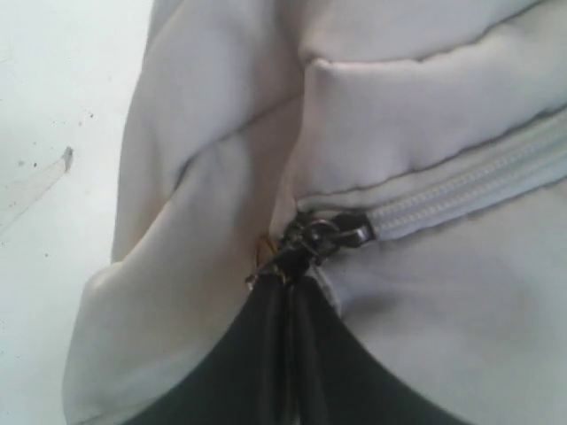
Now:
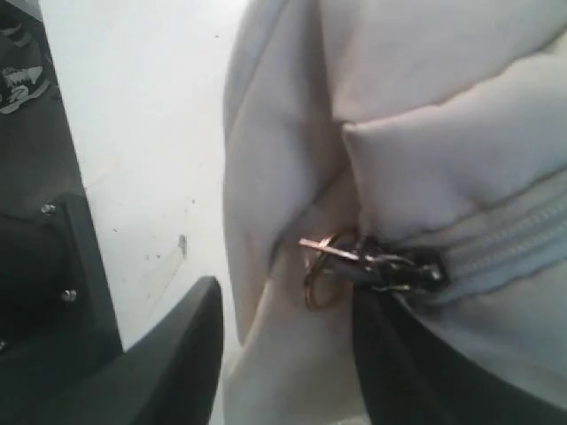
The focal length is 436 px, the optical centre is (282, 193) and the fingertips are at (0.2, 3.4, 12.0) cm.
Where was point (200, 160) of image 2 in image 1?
[109, 74]
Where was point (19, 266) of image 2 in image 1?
out of view
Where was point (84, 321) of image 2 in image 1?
out of view
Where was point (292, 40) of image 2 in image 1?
out of view
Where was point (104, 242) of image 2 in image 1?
out of view
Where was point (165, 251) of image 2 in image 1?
[44, 161]
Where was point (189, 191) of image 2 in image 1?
[88, 105]
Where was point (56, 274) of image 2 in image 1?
out of view
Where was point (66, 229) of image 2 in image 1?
out of view
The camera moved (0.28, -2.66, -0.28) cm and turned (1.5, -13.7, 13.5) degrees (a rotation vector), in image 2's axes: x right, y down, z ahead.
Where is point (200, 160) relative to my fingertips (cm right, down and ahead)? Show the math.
In image 1: (109, 74)
Lens distortion: small
With the camera's turn undone = (109, 74) rotated by (-1.5, 13.7, -13.5) degrees = (201, 122)
Shift in y = 122 - 160 = -38 px
Pixels from centre = 122 - 193 = -71 px
Depth = (focal length · move down - pixels from centre · move ahead) / shift = (436 · (-2.66) - (-71) · (-0.28)) / (-38) = (-1159.76 - 19.88) / (-38) = -1179.64 / (-38) = 31.0 cm
Right of the camera = (x - centre x) · depth / focal length = (200 - 282) · 31.0 / 436 = -5.8 cm
Down from the camera = (y - centre y) · depth / focal length = (160 - 193) · 31.0 / 436 = -2.3 cm
Offset = (right, down, depth) - fingertips = (-5.8, -2.3, 31.0) - (0.2, 3.4, 12.0) = (-6.0, -5.7, 19.0) cm
Is that point where the fingertips would close? no
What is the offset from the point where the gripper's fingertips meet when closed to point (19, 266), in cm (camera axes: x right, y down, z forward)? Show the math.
In image 1: out of view, so can't triangulate
Depth ≈ 28.5 cm
Right of the camera ≈ -17.0 cm
Down from the camera ≈ 4.7 cm
Offset = (right, down, depth) - fingertips = (-17.0, 4.7, 28.5) - (0.2, 3.4, 12.0) = (-17.2, 1.3, 16.5) cm
Is that point where the fingertips would close? no
